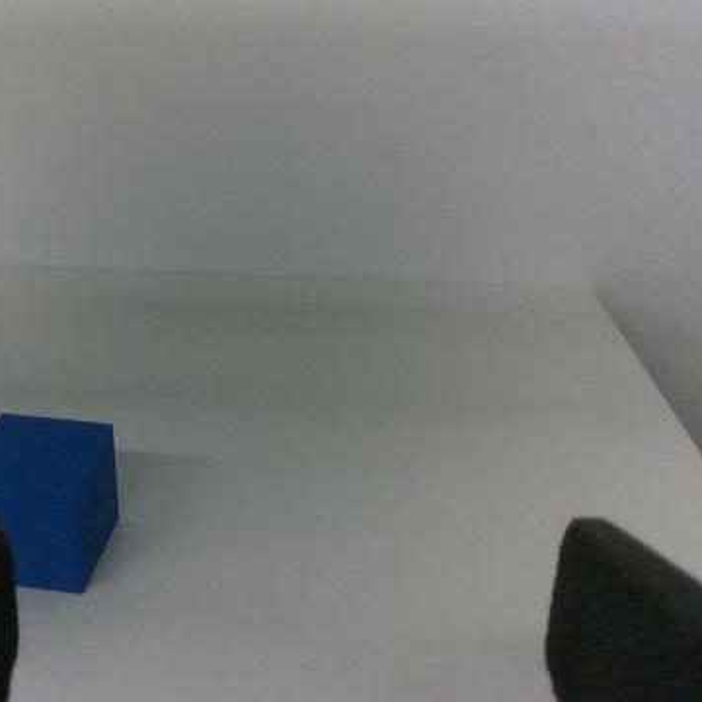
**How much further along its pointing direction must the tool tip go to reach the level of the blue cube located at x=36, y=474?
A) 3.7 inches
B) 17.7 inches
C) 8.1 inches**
C) 8.1 inches

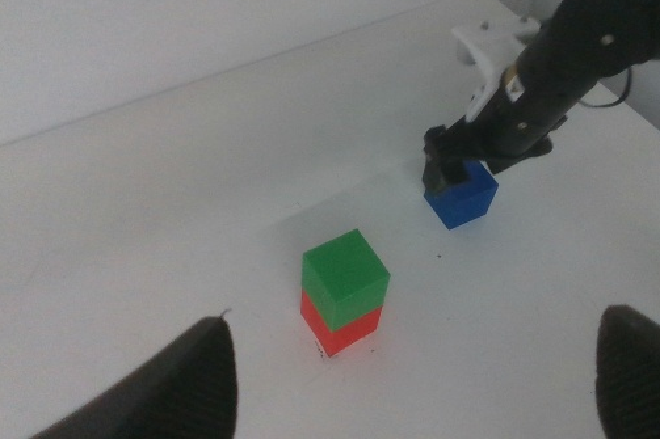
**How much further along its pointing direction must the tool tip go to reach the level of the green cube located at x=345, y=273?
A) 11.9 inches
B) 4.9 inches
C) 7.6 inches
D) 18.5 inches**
A) 11.9 inches

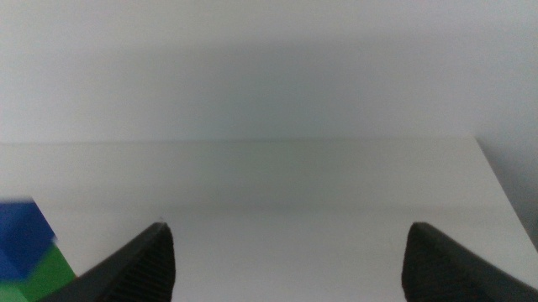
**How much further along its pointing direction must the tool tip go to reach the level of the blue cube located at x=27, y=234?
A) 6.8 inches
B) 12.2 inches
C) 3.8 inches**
A) 6.8 inches

